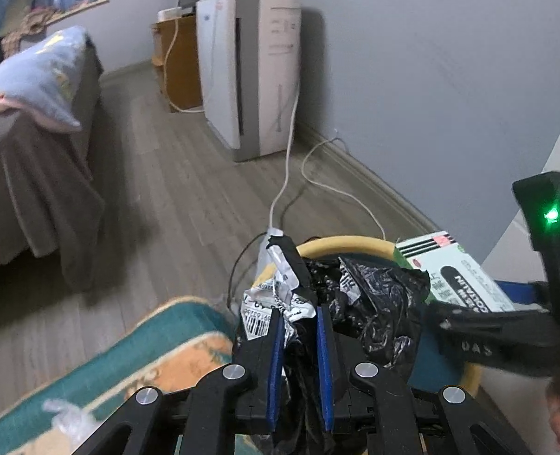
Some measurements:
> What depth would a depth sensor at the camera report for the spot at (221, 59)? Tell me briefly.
Depth: 74.8 cm.
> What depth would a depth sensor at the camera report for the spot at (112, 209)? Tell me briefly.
Depth: 79.2 cm.
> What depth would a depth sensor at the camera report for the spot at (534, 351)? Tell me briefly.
Depth: 8.4 cm.
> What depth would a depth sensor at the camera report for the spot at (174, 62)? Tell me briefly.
Depth: 114.5 cm.
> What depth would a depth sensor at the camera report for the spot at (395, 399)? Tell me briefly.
Depth: 5.8 cm.
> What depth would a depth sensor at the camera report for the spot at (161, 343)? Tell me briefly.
Depth: 26.6 cm.
